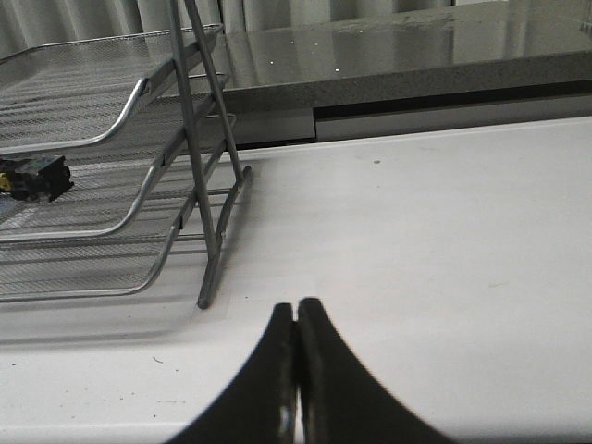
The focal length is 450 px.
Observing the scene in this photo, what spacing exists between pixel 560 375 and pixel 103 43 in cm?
63.2

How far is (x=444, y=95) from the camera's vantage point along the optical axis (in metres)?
0.66

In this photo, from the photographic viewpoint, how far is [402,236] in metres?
0.45

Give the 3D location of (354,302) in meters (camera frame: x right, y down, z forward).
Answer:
(0.051, 0.076, 0.379)

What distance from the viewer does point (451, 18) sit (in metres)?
0.98

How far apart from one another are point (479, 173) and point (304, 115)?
0.26 m

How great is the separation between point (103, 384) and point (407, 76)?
51.9 cm

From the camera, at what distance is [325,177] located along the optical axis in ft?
1.94

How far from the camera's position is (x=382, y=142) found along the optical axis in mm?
662

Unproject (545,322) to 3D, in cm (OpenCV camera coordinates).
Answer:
(18.4, 8.1, 33.6)

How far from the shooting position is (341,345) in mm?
87

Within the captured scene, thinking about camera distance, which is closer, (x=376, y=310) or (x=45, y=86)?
(x=376, y=310)

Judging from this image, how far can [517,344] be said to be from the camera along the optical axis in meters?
0.32

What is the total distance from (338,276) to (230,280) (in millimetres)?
100

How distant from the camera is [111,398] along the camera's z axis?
32.5 cm

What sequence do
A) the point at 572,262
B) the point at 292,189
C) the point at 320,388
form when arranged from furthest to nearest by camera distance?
the point at 292,189 → the point at 572,262 → the point at 320,388

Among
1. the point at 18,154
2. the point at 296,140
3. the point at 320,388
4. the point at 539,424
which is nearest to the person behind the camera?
the point at 320,388

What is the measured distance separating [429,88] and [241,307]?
423mm

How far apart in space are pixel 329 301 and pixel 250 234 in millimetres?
142

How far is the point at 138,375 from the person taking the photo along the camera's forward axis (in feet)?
1.12

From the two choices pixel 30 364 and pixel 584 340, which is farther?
pixel 30 364

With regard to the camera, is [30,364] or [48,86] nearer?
[30,364]

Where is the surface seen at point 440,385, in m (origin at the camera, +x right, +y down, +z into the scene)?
(0.097, 0.114, 0.301)
